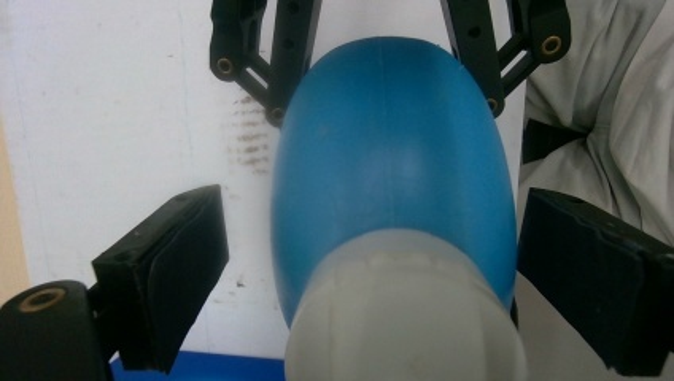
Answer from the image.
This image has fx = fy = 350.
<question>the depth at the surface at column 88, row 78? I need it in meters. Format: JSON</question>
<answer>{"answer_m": 0.331}</answer>
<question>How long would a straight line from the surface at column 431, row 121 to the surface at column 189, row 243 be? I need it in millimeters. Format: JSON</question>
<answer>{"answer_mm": 61}</answer>
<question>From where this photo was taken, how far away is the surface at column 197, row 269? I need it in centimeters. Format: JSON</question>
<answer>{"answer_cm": 8.4}</answer>
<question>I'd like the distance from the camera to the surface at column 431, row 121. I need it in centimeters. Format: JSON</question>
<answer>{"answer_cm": 7.4}</answer>
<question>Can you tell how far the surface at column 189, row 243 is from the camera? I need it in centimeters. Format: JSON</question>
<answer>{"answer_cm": 7.9}</answer>
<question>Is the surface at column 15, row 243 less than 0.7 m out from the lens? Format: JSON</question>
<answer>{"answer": true}</answer>
